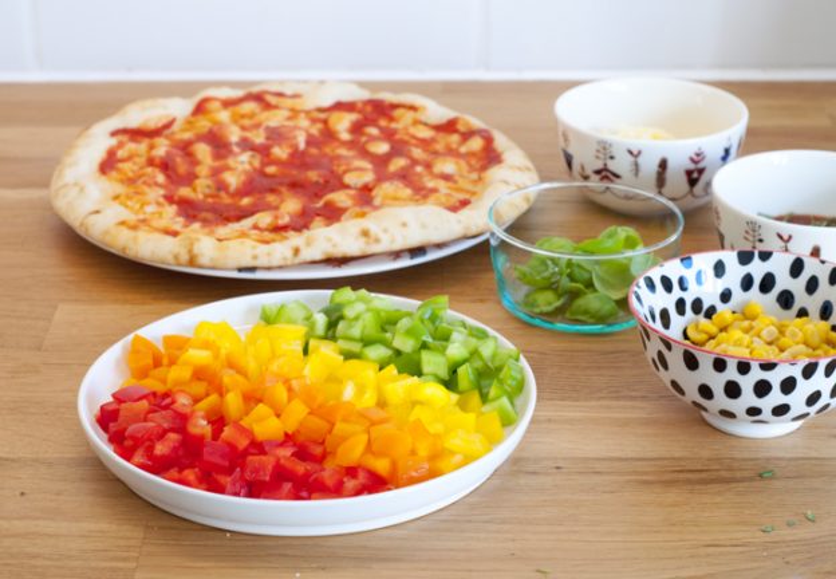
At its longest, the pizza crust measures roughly 28.1 cm.
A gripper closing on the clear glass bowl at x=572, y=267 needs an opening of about 10.8 cm.
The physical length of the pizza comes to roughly 30.2 cm.
